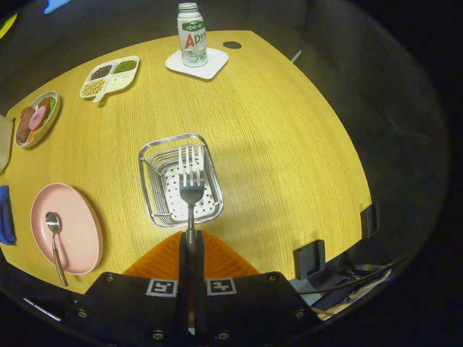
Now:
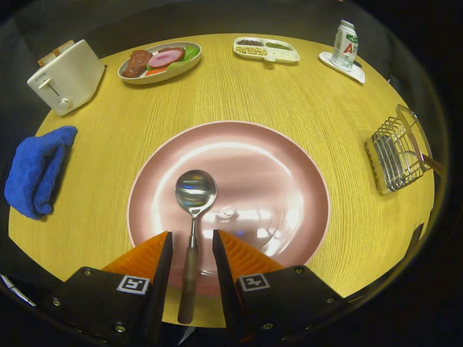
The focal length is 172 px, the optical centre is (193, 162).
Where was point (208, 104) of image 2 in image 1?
[56, 161]
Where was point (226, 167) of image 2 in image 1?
[62, 208]
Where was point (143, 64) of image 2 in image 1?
[27, 125]
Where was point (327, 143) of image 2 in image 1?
[120, 180]
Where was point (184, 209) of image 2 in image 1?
[52, 232]
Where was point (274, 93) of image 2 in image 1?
[92, 139]
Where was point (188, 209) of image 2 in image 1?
[53, 232]
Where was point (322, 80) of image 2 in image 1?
[150, 99]
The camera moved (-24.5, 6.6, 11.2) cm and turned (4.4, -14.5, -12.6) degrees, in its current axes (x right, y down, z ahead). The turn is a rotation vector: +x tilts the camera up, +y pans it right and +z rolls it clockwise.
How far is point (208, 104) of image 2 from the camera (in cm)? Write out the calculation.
In image 1: (56, 161)
Lens distortion: too large to triangulate
Depth: about 25.1 cm
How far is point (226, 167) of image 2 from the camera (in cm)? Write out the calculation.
In image 1: (62, 208)
Lens distortion: too large to triangulate
Depth: about 19.0 cm
